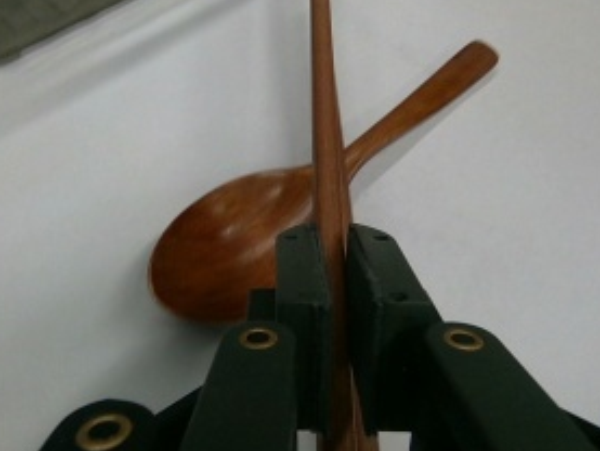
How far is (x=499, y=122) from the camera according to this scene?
20.3 cm

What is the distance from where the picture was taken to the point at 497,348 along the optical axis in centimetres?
6.9

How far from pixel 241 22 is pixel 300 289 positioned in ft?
0.550

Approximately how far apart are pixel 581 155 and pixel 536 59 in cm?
5.8

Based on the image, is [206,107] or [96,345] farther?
[206,107]

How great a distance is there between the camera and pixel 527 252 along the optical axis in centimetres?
17.0

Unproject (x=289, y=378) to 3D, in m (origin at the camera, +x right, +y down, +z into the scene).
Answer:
(-0.001, 0.020, 0.062)

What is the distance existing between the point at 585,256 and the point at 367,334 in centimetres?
13.1

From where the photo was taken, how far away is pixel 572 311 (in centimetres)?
16.1

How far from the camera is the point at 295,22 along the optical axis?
8.52 inches

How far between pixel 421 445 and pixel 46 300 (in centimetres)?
11.3

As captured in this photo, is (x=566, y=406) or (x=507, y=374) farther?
(x=566, y=406)

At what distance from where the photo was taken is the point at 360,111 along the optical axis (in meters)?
0.194

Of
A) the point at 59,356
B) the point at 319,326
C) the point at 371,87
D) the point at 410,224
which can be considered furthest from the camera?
the point at 371,87

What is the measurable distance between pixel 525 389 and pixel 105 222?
0.132m

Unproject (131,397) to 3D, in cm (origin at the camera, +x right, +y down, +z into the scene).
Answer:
(-4.6, 4.7, 12.6)

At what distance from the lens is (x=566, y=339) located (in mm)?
155

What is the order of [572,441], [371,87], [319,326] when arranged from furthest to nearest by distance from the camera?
[371,87]
[319,326]
[572,441]

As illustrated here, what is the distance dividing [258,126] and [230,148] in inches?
0.61

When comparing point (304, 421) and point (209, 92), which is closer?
point (304, 421)

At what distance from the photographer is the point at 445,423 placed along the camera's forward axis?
6.6 cm

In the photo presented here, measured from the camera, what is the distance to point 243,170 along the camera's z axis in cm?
17.0

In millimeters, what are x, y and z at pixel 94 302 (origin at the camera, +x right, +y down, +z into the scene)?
(-61, 23, 138)
